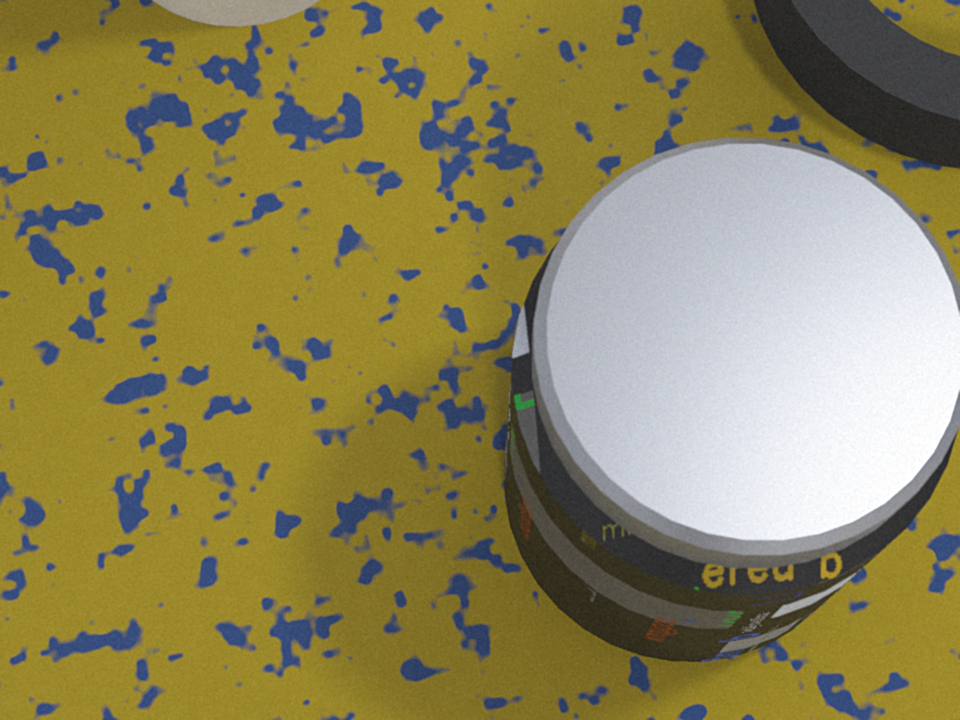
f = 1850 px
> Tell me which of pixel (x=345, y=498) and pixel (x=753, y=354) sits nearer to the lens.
pixel (x=753, y=354)
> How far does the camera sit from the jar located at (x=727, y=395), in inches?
11
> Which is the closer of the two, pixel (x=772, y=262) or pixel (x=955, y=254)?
pixel (x=772, y=262)
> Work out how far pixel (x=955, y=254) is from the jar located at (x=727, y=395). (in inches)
6
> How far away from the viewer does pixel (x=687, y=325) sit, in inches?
12
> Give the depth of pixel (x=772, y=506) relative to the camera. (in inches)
11
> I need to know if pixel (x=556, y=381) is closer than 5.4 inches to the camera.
No.
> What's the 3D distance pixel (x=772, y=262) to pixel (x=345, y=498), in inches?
5
